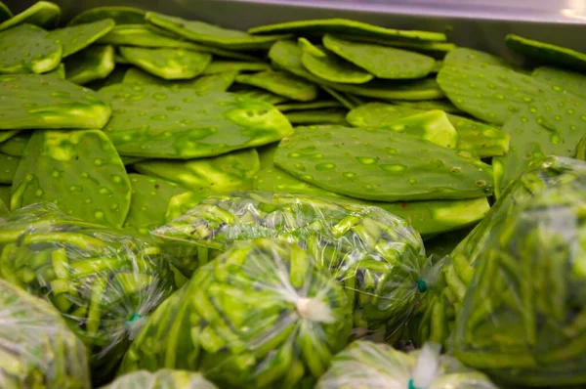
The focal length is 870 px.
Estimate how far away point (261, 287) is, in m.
0.555
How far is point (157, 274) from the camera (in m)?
0.651
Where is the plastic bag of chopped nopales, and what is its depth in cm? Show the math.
Pixel: (328, 237)
Endpoints: (156, 229), (434, 280)
Size in the image = sqrt((434 - 156)^2 + (280 - 229)^2) = 283 px
Real size: about 21.1 cm
Distance = focal length * real size / size in the image = 870 * 21.1 / 283 = 64.9 cm
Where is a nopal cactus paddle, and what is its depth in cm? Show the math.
Pixel: (382, 165)
Endpoints: (278, 150), (491, 181)
Size in the image = sqrt((491 - 278)^2 + (181 - 150)^2) = 215 px
Real size: about 20.9 cm
Distance = focal length * real size / size in the image = 870 * 20.9 / 215 = 84.6 cm
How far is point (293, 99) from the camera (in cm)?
100.1
